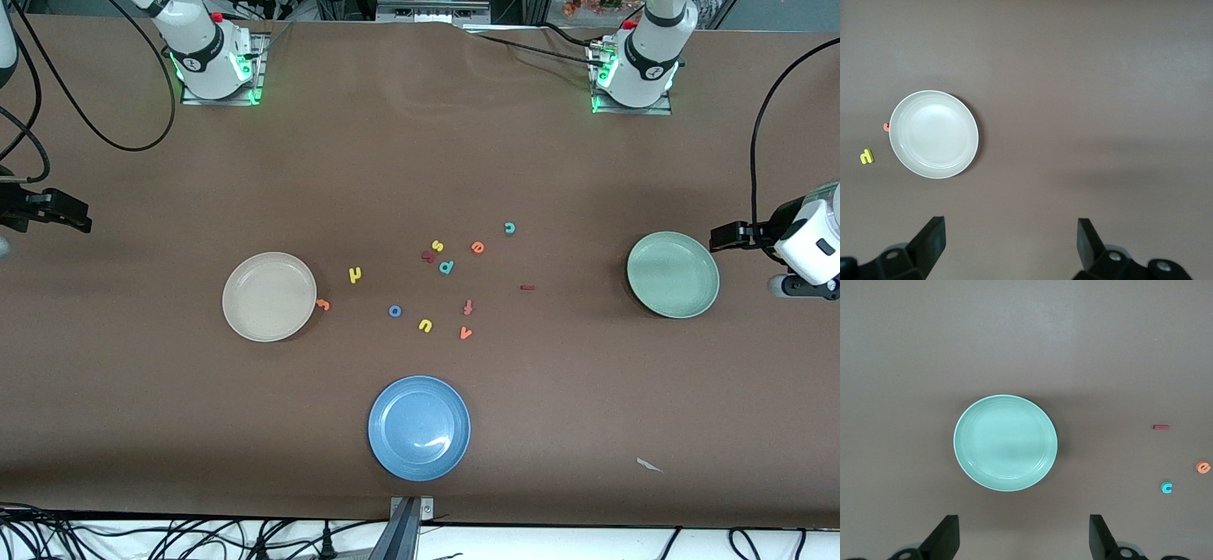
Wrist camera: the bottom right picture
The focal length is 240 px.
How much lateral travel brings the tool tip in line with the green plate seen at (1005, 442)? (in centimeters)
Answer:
left: 5.7 cm
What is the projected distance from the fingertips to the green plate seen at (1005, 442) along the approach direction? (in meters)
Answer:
about 0.315 m
